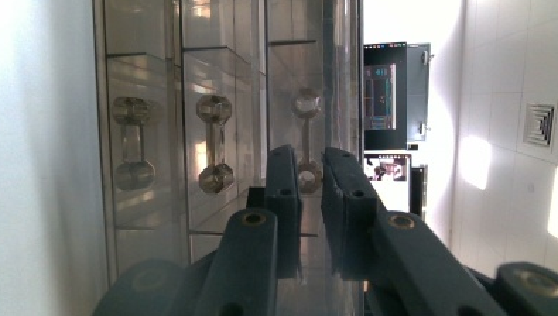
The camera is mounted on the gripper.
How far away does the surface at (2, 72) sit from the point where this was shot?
Approximately 88 millimetres.
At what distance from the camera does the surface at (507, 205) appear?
Approximately 3056 millimetres.
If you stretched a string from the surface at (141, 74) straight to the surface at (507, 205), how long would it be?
Approximately 3805 millimetres.
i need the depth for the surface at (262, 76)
Approximately 114 millimetres.
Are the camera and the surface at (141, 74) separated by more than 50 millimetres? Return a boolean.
True
